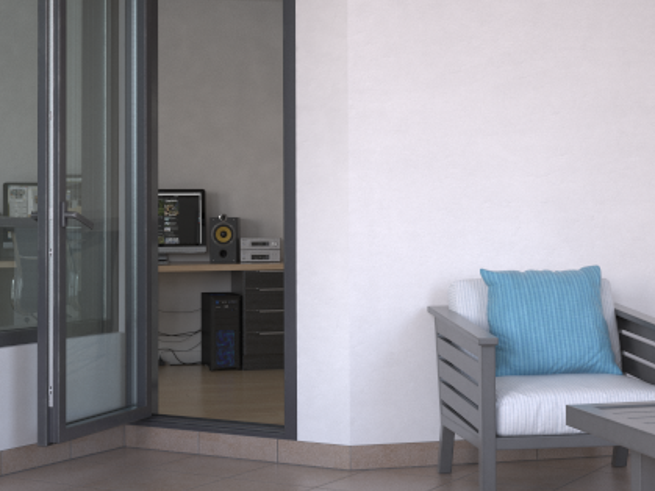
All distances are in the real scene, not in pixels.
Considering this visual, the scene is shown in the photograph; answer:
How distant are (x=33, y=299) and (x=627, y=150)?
2.56 meters

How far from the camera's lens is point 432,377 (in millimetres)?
5654

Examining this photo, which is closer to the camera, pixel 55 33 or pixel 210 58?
pixel 55 33

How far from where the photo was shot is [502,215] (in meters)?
5.71

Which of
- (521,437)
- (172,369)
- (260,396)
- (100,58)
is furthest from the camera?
(172,369)

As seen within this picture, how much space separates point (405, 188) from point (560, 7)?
102cm

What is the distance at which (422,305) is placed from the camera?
18.5 feet

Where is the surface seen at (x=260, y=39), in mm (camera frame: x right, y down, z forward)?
(-505, -1545, 10357)

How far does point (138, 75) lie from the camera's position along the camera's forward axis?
602cm

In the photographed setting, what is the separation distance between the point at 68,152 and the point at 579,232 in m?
2.13

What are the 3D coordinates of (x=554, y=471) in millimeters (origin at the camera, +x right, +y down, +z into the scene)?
(898, 891, 5529)

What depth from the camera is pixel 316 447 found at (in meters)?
5.66

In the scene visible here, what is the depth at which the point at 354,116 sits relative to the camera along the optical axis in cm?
555

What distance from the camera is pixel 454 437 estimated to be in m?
5.45

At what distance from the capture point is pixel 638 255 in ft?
19.2

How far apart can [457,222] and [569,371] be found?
0.80 metres

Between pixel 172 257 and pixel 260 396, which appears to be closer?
pixel 260 396

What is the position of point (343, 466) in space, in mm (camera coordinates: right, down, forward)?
(64, 881, 5599)

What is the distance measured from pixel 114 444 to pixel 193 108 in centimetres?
454

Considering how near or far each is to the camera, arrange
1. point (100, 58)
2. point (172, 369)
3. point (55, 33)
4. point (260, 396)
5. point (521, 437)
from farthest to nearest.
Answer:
point (172, 369) → point (260, 396) → point (100, 58) → point (55, 33) → point (521, 437)

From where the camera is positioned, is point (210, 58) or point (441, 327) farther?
point (210, 58)

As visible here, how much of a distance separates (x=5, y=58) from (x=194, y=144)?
4678mm

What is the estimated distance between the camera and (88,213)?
567 centimetres
